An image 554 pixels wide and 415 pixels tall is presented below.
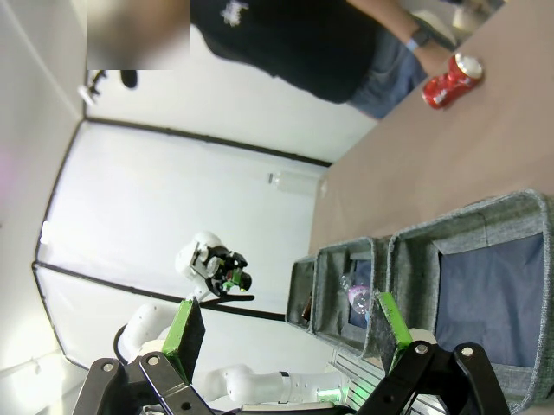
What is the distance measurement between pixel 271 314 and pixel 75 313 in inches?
44.40

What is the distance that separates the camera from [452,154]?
0.477 metres

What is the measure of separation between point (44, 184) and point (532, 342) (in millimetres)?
2439

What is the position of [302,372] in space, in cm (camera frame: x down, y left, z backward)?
(85.2, -13.4, -154.4)

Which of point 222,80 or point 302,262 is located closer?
point 302,262

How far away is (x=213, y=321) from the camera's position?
4.825ft

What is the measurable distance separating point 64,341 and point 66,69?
183.0 centimetres

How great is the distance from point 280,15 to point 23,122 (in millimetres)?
1812

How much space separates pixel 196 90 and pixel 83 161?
2.538 ft

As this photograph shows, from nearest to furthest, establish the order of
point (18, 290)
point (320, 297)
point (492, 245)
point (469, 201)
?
point (492, 245) → point (469, 201) → point (320, 297) → point (18, 290)

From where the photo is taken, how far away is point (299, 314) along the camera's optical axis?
3.432ft

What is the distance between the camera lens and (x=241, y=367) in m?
0.941

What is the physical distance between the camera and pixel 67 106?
5.994 feet

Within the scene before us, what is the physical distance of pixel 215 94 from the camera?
147.0 centimetres

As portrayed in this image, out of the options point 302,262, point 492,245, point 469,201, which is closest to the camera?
point 492,245

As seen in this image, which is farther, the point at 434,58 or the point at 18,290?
the point at 18,290

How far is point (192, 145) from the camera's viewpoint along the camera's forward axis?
1667 millimetres

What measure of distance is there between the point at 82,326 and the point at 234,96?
154.9 centimetres

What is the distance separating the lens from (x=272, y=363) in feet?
5.009

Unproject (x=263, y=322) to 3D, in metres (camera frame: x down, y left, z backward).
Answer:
(0.541, 0.069, -1.497)

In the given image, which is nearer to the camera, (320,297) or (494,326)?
(494,326)

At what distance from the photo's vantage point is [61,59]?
159.6 centimetres

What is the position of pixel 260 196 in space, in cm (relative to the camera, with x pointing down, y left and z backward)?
(-9.0, 8.7, -165.0)
